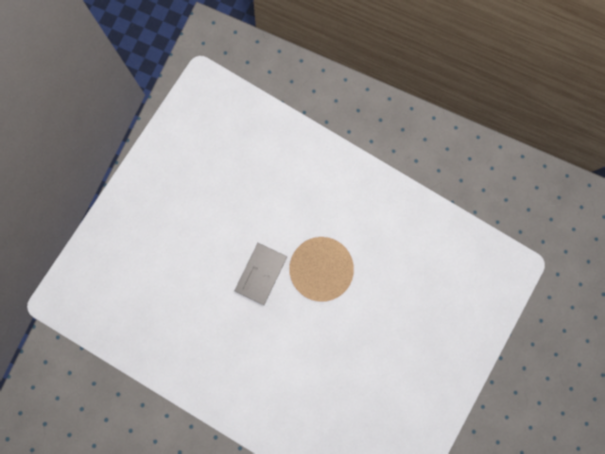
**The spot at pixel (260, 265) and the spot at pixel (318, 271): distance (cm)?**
8

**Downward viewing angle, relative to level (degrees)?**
82

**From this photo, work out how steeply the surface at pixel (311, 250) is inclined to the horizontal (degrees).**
0

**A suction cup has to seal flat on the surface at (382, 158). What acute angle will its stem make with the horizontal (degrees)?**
84

